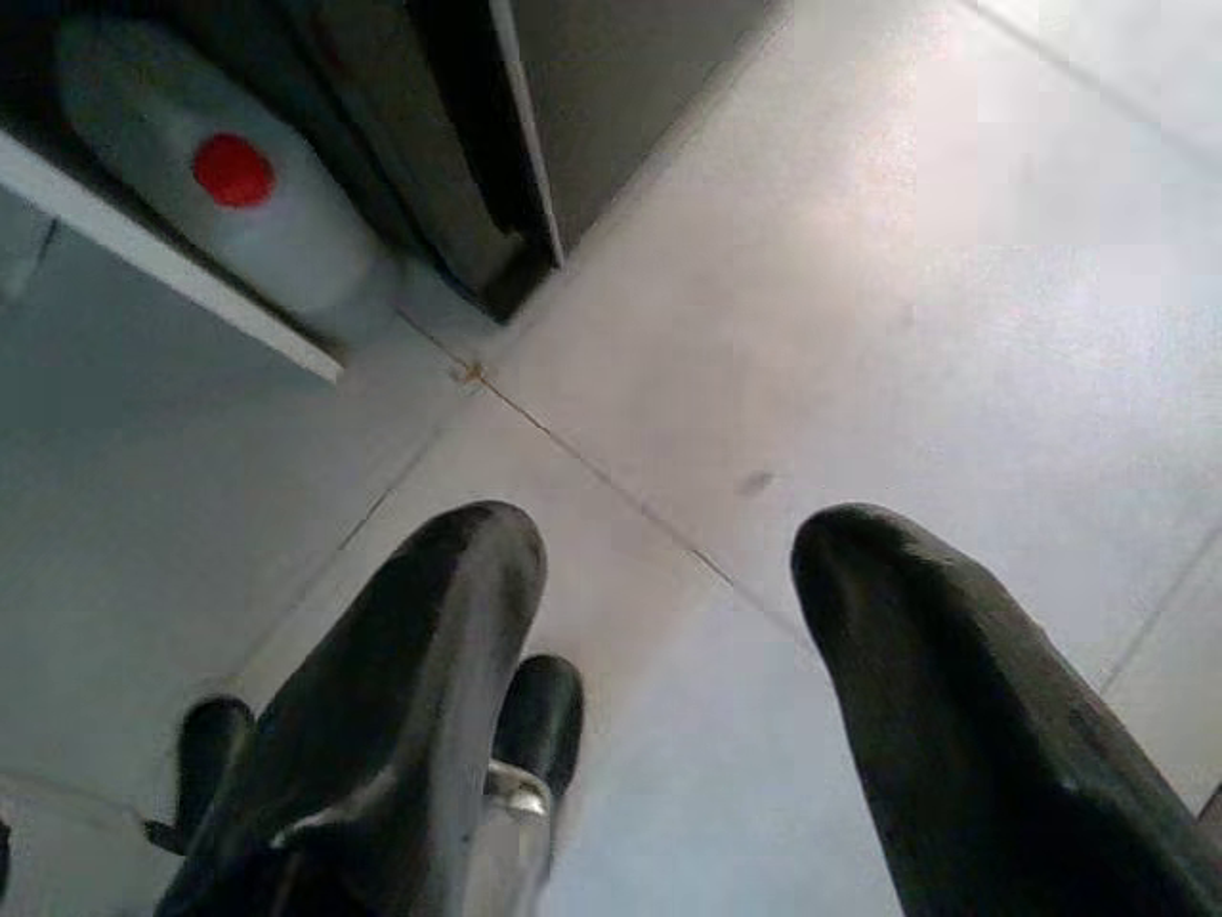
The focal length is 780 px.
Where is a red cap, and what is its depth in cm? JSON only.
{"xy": [235, 172], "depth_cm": 48.6}
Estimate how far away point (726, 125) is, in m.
0.719
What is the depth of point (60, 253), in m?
0.732
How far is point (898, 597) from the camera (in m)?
0.077
